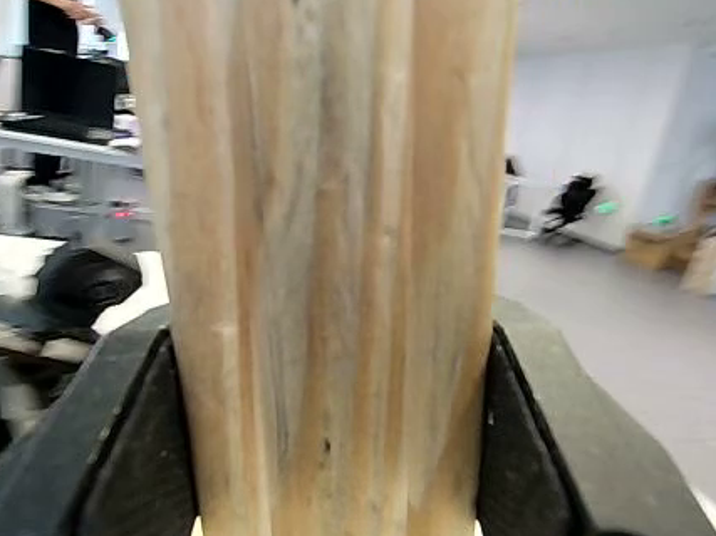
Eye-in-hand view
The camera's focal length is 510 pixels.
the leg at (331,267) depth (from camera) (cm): 6.8
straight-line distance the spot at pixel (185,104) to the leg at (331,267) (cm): 2.9
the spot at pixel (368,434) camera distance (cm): 7.3
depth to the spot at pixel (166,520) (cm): 6.9
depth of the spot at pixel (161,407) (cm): 6.9
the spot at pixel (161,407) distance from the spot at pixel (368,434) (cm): 2.9
